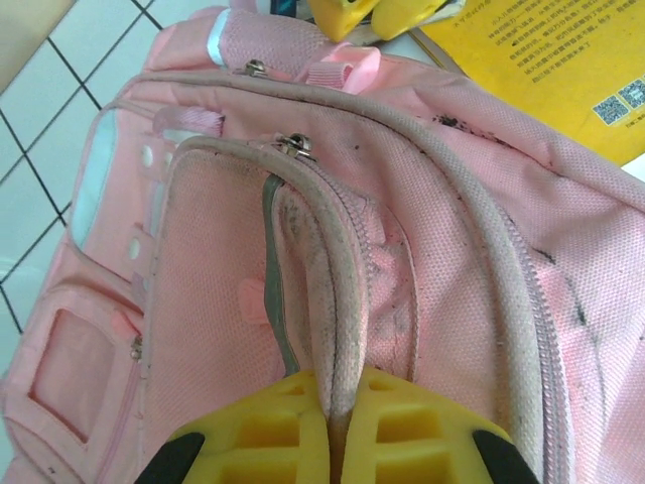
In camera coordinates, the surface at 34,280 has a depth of 38.6 centimetres.
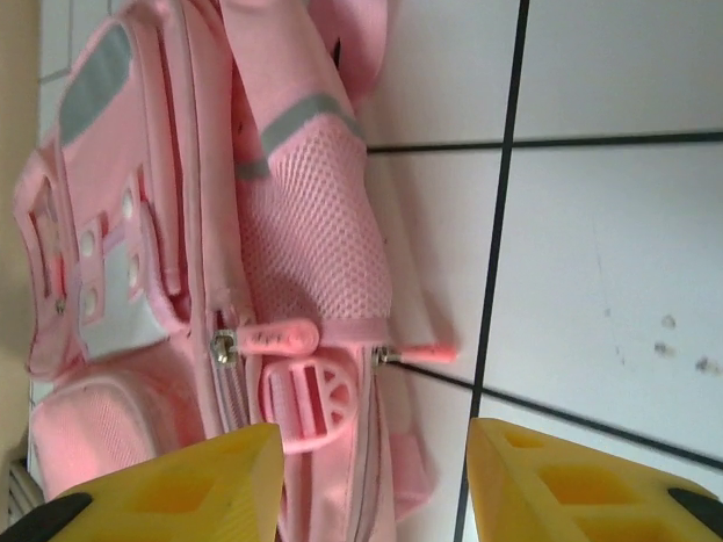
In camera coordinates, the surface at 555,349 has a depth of 17.0 centimetres.
